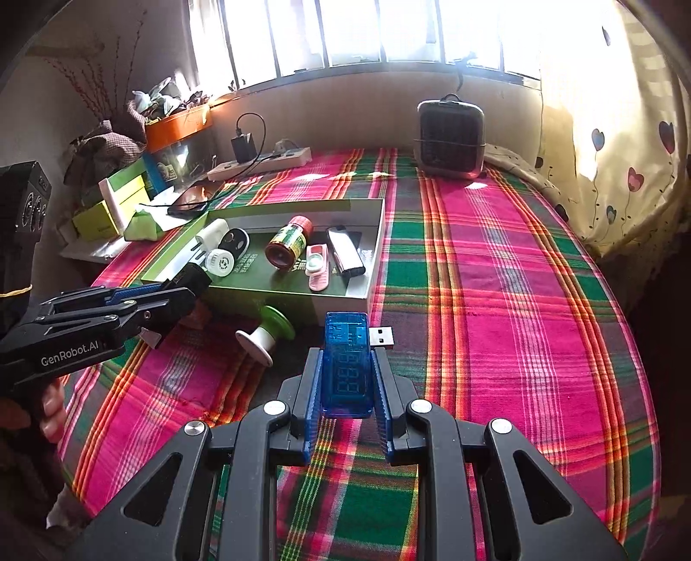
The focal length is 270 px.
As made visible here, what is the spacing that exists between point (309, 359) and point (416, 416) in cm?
5.2

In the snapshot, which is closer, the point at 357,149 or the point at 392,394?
the point at 392,394

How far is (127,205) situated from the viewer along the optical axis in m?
0.477

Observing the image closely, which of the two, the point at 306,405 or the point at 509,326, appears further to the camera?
the point at 509,326

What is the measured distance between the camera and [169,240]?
368 millimetres

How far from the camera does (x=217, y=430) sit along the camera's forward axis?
0.069 meters

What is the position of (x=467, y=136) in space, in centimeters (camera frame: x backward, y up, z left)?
(-33.5, 24.2, -19.6)

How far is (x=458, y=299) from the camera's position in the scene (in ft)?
0.678

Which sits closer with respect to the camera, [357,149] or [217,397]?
[217,397]

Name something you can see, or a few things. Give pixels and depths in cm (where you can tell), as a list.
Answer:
- plaid bedspread [496,302]: 19.9 cm
- box [373,268]
- blue translucent USB meter [347,367]: 11.6 cm

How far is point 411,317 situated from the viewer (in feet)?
0.658

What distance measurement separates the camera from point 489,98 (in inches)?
16.42

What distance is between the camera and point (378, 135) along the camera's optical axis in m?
0.565

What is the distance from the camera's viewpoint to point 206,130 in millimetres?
624

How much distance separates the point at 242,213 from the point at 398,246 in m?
0.202

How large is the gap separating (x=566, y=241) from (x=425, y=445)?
336 millimetres

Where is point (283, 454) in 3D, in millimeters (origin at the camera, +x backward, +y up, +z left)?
(-64, -47, 17)

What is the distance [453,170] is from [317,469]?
0.442m
